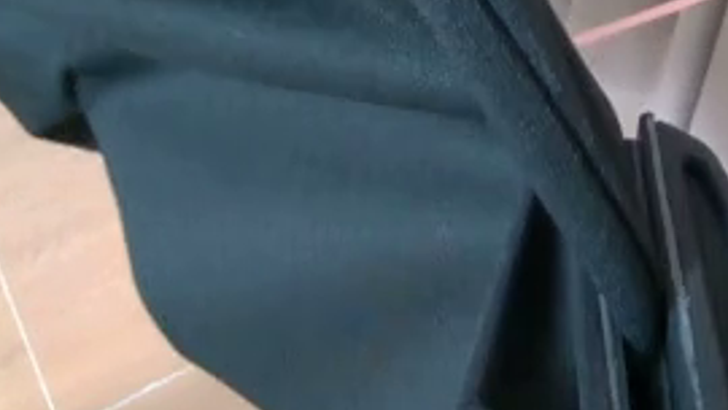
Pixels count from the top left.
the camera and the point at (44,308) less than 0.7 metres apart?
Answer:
No.
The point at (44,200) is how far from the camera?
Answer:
1.41 metres.
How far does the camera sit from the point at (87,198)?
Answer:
1.41 metres.
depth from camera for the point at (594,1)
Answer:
1.04 metres.
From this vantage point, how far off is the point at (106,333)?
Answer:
1.28 metres.
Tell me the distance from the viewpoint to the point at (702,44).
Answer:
0.88 metres.
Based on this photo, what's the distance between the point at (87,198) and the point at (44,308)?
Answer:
0.19 metres.
